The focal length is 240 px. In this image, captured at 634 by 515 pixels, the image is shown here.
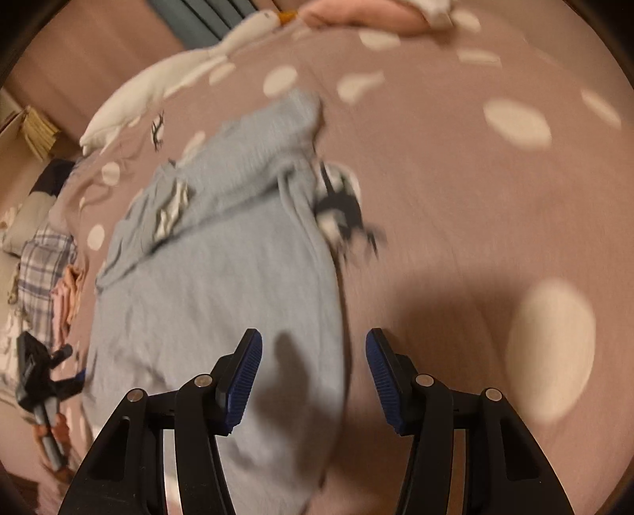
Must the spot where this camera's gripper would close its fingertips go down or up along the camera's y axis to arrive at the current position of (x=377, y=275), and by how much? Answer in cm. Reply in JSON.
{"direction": "up", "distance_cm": 3.4}

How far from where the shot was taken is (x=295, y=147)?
0.181 m

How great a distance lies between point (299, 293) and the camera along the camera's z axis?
0.401ft

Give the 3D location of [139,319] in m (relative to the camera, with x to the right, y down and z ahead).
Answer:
(-0.171, 0.047, 0.188)

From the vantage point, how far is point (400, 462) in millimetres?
72

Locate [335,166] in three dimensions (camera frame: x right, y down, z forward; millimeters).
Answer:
(13, -73, 160)

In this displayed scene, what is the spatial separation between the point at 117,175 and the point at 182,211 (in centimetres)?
47.6

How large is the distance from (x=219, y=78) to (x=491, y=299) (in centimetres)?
54.6

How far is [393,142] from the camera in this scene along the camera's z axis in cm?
14.8

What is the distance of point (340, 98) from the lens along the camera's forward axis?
206 mm

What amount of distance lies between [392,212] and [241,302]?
0.098m

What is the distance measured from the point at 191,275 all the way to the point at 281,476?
0.149 metres

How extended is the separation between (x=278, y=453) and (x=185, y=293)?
0.128m

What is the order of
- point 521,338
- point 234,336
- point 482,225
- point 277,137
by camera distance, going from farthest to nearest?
point 277,137
point 234,336
point 482,225
point 521,338

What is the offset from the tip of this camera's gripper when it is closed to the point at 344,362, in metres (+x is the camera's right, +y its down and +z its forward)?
(0.011, 0.004, -0.027)

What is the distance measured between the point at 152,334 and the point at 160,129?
0.497 metres

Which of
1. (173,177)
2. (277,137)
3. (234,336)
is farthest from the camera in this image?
(173,177)

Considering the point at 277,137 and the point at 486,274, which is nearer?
the point at 486,274

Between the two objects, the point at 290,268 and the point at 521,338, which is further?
the point at 290,268

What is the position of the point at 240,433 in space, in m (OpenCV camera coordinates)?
(-0.040, 0.085, 0.103)

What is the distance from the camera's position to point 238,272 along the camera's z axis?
5.70 inches

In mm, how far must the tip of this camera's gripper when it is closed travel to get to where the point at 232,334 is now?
49

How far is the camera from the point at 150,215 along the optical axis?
0.936 ft

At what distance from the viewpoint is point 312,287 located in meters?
0.122

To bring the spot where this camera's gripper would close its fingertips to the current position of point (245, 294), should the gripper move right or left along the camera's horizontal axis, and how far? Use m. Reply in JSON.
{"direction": "left", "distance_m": 0.042}

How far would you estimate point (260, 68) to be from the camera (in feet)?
1.037

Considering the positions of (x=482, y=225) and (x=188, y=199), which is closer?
(x=482, y=225)
